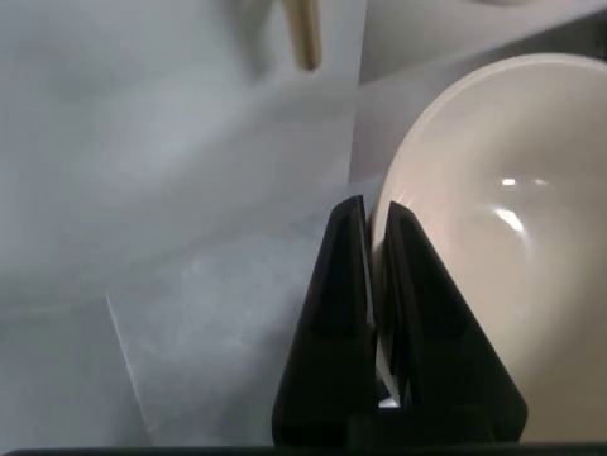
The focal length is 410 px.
[request] Compute the depth of the spot at <23, 162> in camera coordinates. Measure in meters. A rough figure will do. Return JSON.
[reply] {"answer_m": 0.23}
[request] Does the spot at <151, 34> or the spot at <271, 93> sit farther from the camera? Return JSON.
[reply] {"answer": "spot at <271, 93>"}
[request] Give me the depth of the spot at <176, 370>. Measure in meters. A rough figure will do. Return JSON.
[reply] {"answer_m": 0.71}
[request] What's the camera-distance offset of the spot at <149, 291> beyond the spot at <606, 238>? Measure in meters. A rough figure will do. Return JSON.
[reply] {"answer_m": 0.57}
[request] Please tell me the depth of the spot at <218, 302> as seen from the camera. Measure in meters. A rough figure will do. Return JSON.
[reply] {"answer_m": 0.72}
[request] How far apart are the spot at <271, 93> and the spot at <176, 370> in real space, point to point? Measure in meters. A rough figure will do. Return JSON.
[reply] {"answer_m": 0.60}
